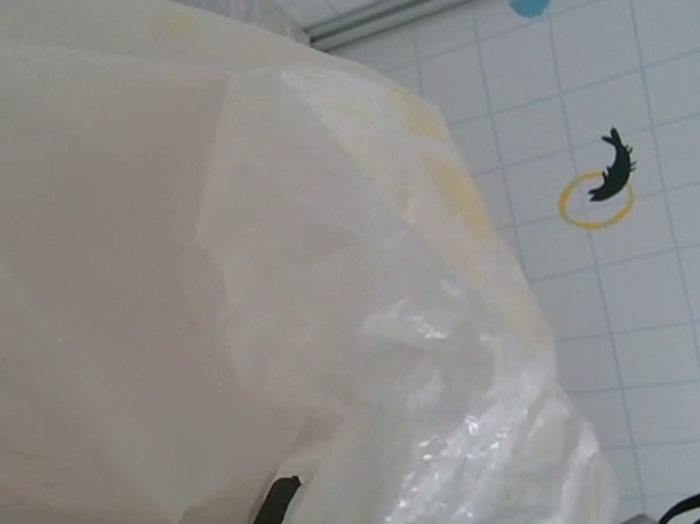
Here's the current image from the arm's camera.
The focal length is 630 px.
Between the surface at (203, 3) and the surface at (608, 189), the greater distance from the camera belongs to the surface at (608, 189).
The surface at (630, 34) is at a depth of 0.754 m.
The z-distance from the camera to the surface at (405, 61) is 0.832 m.
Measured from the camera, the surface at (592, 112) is 0.765 m away.
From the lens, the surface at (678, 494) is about 0.730 m away.
